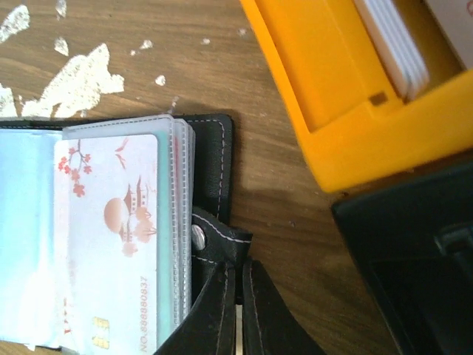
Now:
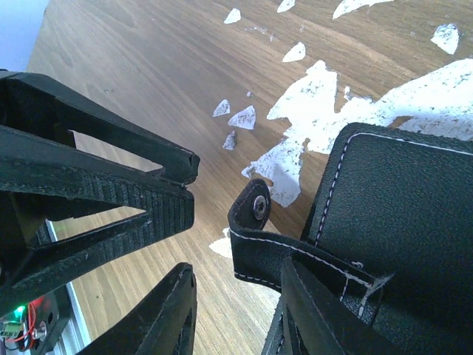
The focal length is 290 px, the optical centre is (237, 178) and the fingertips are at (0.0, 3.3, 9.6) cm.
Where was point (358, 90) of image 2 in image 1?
[26, 95]
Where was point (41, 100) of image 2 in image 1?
out of view
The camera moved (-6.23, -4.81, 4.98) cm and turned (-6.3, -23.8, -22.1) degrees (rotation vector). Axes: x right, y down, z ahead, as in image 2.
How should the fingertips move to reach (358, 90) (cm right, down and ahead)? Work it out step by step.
In image 1: (26, 95)
Lens distortion: small
With the camera's turn undone = (26, 95) rotated by (6.3, 23.8, 22.1) degrees = (211, 31)
Disparity in x = 211 - 358 = -147 px
Pixels from centre = 211 - 237 = -26 px
Depth = (focal length × move right - pixels from centre × move ahead) / disparity = (290 × (-6.23) - (-26) × 4.98) / (-147) = (-1806.7 - (-129.48)) / (-147) = -1677.22 / (-147) = 11.4 cm
Right of the camera = (x - centre x) × depth / focal length = (358 - 237) × 11.4 / 290 = 4.8 cm
Down from the camera = (y - centre y) × depth / focal length = (90 - 178) × 11.4 / 290 = -3.5 cm
Offset = (right, down, depth) - fingertips = (4.8, -3.5, 11.4) - (0.0, 3.3, 9.6) = (4.8, -6.8, 1.8) cm
Between the fingers? no
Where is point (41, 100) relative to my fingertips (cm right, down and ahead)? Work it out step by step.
In image 1: out of view, so can't triangulate
Depth by eye ≈ 11.4 cm
Right of the camera = (x - centre x) × depth / focal length = (41 - 237) × 11.4 / 290 = -7.7 cm
Down from the camera = (y - centre y) × depth / focal length = (100 - 178) × 11.4 / 290 = -3.1 cm
Offset = (right, down, depth) - fingertips = (-7.7, -3.1, 11.4) - (0.0, 3.3, 9.6) = (-7.7, -6.4, 1.8) cm
Between the fingers? no
